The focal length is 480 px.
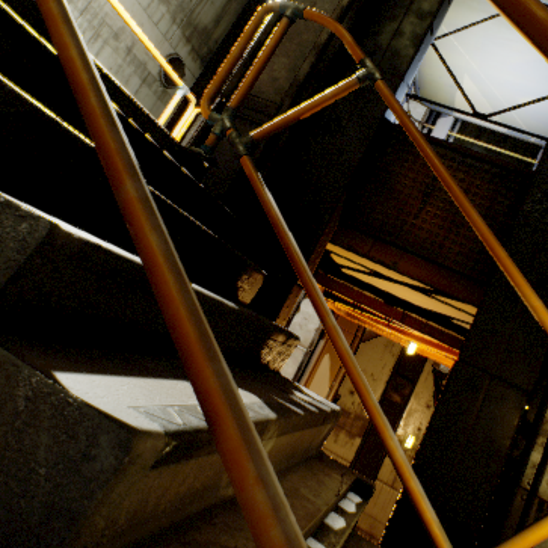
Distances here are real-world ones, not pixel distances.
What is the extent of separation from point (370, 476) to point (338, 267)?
209 inches

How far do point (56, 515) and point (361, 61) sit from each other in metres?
2.94

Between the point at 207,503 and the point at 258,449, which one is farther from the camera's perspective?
the point at 207,503

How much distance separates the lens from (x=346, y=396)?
31.1 ft

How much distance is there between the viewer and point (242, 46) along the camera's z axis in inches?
132

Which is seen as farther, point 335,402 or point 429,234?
point 335,402

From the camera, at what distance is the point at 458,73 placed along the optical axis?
601 cm

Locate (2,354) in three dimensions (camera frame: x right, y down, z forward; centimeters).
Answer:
(-49, 14, 101)

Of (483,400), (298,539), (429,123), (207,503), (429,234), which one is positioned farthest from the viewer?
(429,123)

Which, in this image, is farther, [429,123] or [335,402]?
[335,402]

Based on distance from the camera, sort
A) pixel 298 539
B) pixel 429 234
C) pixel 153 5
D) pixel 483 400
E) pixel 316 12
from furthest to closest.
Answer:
pixel 153 5 → pixel 429 234 → pixel 316 12 → pixel 483 400 → pixel 298 539

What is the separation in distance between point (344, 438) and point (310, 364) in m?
3.05

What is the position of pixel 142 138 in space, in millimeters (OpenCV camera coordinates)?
(-562, -609, 2186)

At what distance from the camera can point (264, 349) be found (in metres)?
2.47

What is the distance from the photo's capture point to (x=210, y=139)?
3235 mm

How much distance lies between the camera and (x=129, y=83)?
10.6m

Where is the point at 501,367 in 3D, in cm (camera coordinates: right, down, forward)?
(149, 60, 304)

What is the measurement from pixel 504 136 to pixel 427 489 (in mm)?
8835

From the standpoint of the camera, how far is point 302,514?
1.68 m

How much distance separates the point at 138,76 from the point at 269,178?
829 cm

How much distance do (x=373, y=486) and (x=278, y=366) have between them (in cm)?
78

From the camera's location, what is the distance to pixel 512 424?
9.69 ft

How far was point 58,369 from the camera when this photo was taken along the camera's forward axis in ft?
3.42
